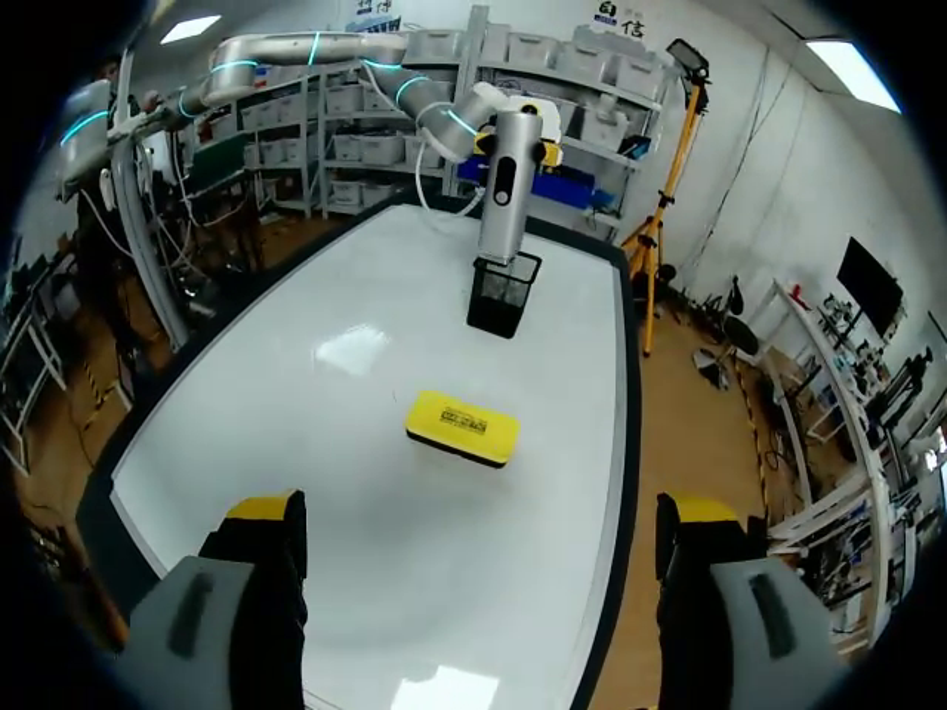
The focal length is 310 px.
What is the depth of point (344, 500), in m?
0.25
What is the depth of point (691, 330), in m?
2.04
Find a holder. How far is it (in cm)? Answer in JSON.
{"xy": [503, 296], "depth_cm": 39.3}
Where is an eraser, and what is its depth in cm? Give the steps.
Location: (462, 429)
Opposite edges: (408, 410), (513, 445)
Size in the image = √((513 − 408)² + (445 − 410)²) = 111 px
Real size ≈ 11.0 cm
Distance = focal length × real size ÷ size in the image = 310 × 11.0 ÷ 111 = 30.7 cm
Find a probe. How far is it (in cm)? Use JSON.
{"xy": [506, 185], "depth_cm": 29.5}
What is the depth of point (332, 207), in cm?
225.3
